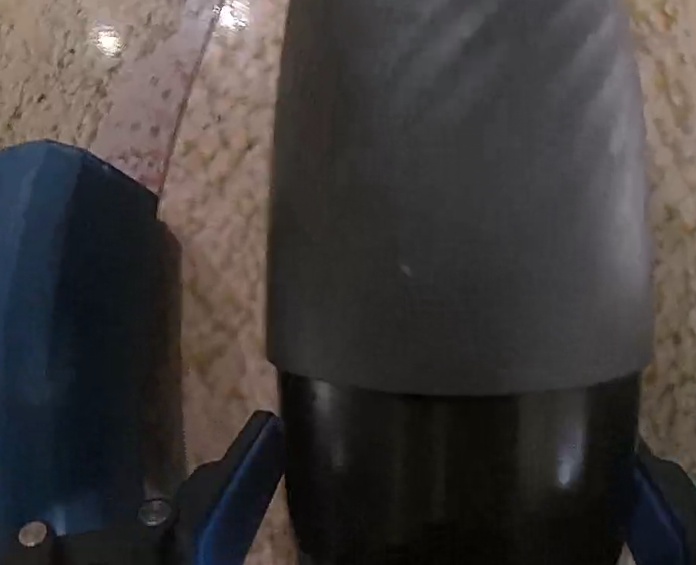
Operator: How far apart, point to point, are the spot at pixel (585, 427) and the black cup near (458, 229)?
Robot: roughly 1.5 inches
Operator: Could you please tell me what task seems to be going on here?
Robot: The gripper seems to be grasping, or getting ready to grasp, an object between its fingers.
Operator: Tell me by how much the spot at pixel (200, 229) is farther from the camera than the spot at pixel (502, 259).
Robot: roughly 3.2 inches
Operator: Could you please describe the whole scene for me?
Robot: A large, rounded object with a matte grey upper part and a glossy black lower part fills the middle of the view, with dark blue-and-black gripper fingers on either side of it. A dark blue, faceted object stands at the left. Behind them is a shiny, mottled beige and brown surface with a pinkish strip running across part of it.
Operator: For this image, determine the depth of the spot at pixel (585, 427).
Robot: roughly 2.7 inches
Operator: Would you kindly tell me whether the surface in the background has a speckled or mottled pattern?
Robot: Yes, it is mottled.
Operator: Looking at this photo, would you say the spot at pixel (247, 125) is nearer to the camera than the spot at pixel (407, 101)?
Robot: no
